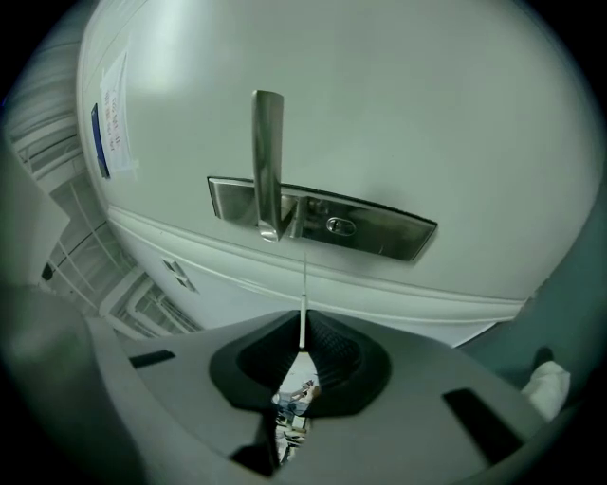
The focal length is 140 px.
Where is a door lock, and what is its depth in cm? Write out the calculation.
Pixel: (338, 226)
Endpoints: (327, 223), (356, 230)
Apparent size = sqrt((356 - 327)^2 + (230 - 223)^2) = 30 px
Real size ≈ 3.8 cm
Distance from the camera = focal length * real size / apparent size = 140 * 3.8 / 30 = 17.7 cm
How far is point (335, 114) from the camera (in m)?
0.11
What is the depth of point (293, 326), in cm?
9.2
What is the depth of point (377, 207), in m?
0.15
